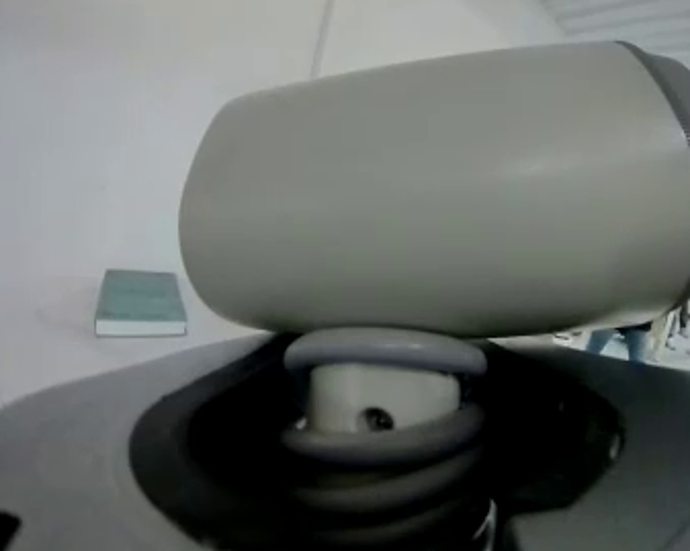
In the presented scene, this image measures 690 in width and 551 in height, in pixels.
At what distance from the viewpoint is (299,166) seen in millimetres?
73

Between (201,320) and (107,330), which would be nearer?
(107,330)

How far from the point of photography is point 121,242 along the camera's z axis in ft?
2.49

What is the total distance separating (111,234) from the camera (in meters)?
0.74

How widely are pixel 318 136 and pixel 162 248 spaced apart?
0.90 metres

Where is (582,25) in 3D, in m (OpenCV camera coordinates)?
(1.819, -1.770, 1.411)

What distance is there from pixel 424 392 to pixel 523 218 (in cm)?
5.3

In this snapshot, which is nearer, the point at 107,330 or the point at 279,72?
the point at 107,330

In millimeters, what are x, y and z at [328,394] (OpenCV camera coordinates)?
(-5, 34, 90)

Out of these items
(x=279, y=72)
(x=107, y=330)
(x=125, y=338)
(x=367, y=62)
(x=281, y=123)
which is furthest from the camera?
(x=367, y=62)

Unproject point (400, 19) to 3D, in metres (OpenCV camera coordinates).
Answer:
(0.202, -0.977, 0.907)

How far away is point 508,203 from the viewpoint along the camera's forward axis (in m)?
0.06

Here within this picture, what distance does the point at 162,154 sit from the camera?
73.3 cm

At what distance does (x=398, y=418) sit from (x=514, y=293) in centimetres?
4.5

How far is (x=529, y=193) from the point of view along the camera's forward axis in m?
0.06

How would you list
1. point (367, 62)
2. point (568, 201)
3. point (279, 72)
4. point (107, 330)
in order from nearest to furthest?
point (568, 201)
point (107, 330)
point (279, 72)
point (367, 62)

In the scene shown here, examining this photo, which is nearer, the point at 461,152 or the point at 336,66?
the point at 461,152

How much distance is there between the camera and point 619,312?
6.9 centimetres

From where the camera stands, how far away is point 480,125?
0.06 m

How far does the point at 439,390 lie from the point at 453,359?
10 millimetres

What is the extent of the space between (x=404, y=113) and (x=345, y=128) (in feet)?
0.05

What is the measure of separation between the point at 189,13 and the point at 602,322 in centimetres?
103.0

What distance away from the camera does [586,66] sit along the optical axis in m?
0.05
